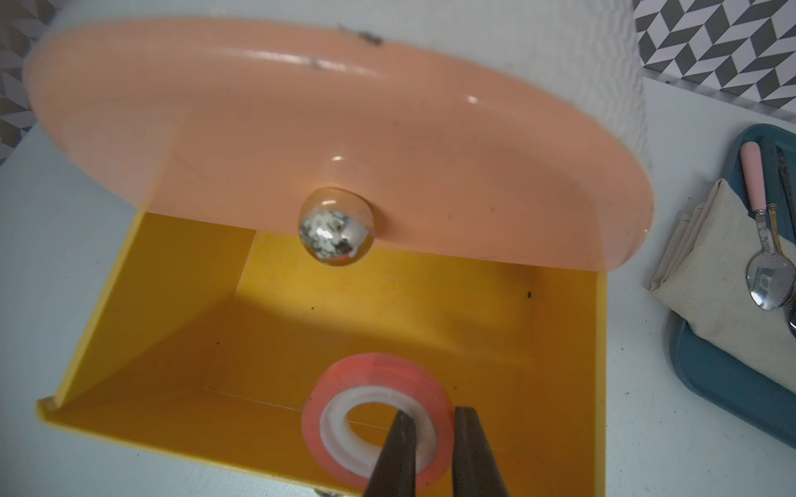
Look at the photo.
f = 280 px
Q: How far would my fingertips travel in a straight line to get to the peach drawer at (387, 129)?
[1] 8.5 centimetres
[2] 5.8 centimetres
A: [1] 8.5 centimetres
